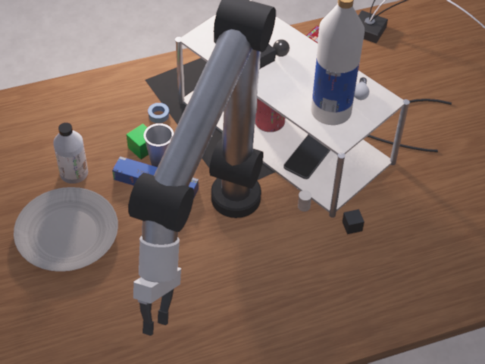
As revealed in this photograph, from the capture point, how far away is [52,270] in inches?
77.45

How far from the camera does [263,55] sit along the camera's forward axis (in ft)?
6.782

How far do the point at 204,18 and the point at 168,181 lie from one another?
71.99 inches

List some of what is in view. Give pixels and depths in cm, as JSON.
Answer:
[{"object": "cube", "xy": [353, 221], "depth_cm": 204.4}, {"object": "phone", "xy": [306, 158], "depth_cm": 217.9}]

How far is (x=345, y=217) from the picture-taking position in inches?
80.75

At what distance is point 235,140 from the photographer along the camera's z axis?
192.9cm

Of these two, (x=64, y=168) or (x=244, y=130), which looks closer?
(x=244, y=130)

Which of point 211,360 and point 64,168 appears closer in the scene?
point 211,360

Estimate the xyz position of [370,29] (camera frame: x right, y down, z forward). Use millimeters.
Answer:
(332, -395, 2436)

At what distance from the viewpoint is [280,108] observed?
6.616ft

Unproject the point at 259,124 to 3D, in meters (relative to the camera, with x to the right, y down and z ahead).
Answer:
(0.040, -0.135, 2.226)

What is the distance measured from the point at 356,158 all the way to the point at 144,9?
4.943 ft

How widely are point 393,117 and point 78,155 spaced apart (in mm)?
765

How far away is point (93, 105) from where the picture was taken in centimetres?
229.4

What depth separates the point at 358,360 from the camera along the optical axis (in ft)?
6.155

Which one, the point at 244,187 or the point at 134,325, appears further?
the point at 244,187

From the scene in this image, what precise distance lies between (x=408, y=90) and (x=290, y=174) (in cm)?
41.4

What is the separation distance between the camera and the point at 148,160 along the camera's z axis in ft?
7.182
